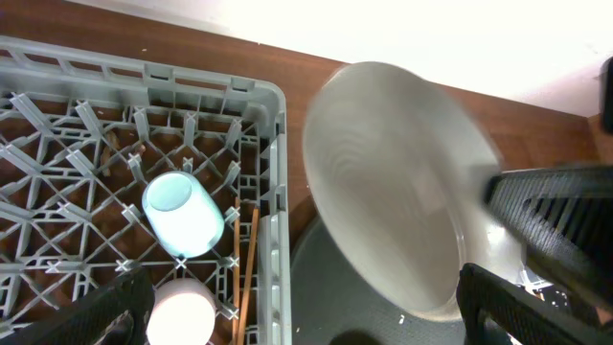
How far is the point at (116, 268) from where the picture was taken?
around 355 millimetres
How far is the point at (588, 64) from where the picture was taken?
around 635 millimetres
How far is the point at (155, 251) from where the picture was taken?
around 375 millimetres
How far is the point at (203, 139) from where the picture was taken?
around 438 millimetres
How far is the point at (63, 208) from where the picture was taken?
around 321 millimetres
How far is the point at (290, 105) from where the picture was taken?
around 526 millimetres
